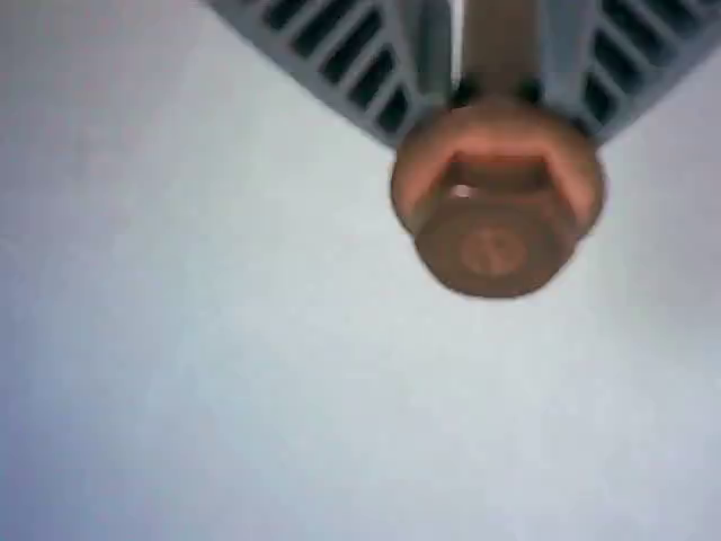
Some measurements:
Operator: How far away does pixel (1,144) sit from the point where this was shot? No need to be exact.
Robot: 150 mm
